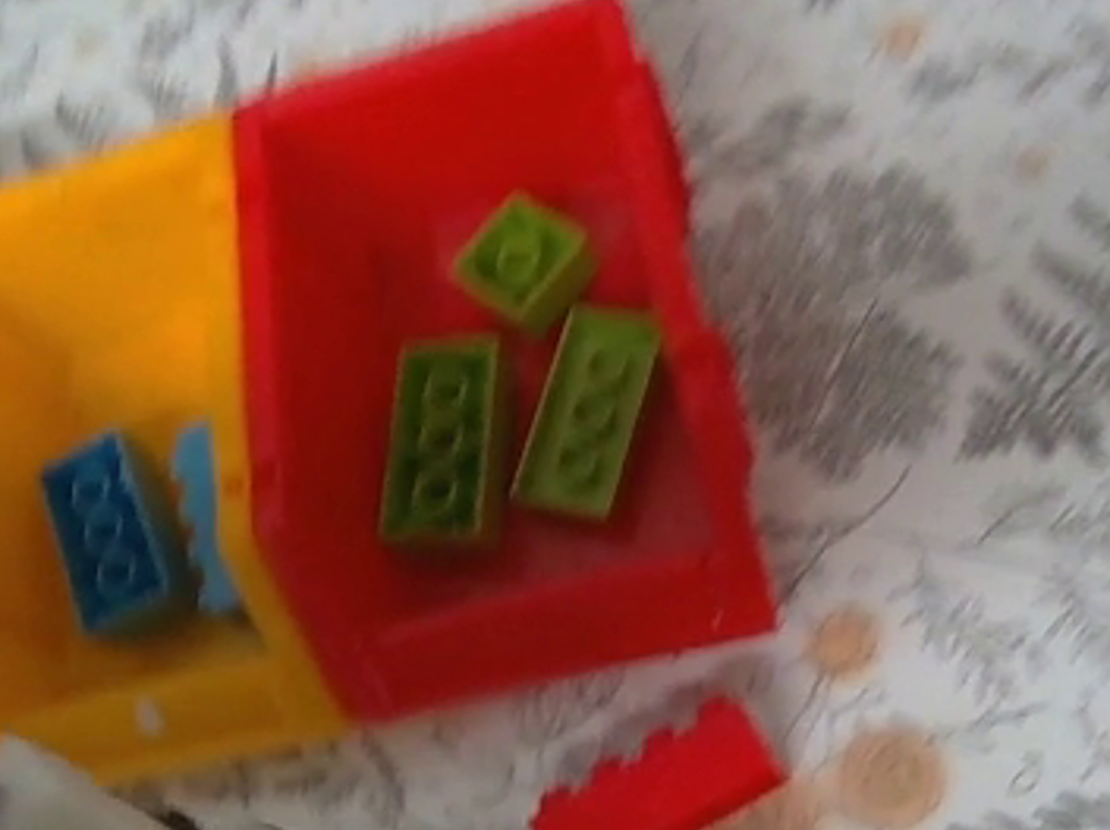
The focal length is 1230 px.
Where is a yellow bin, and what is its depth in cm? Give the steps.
Pixel: (51, 306)
Endpoints: (1, 190), (115, 780)
Span in the image = sqrt((115 - 1)**2 + (780 - 190)**2) = 601 px
True span ~ 18.0 cm
Distance = focal length * true span / span in the image = 1230 * 18.0 / 601 = 36.8 cm
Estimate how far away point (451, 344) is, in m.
0.373
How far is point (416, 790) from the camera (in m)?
0.357
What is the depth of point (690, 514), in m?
0.364
